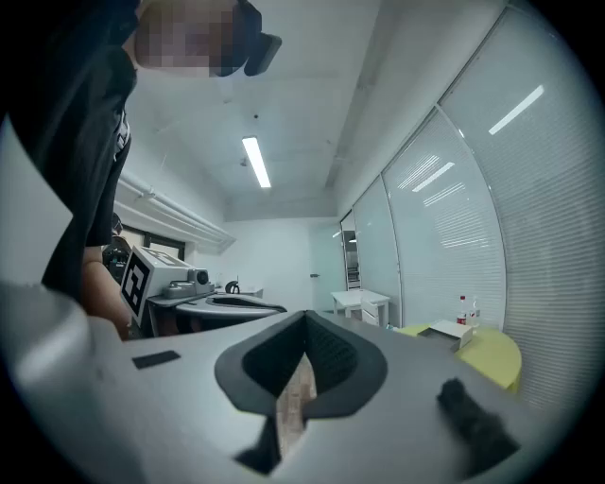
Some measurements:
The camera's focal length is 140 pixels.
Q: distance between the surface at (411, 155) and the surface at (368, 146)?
1.02 m.
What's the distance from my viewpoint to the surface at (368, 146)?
1.95 m.
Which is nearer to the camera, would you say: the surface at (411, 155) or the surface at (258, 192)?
The surface at (411, 155).
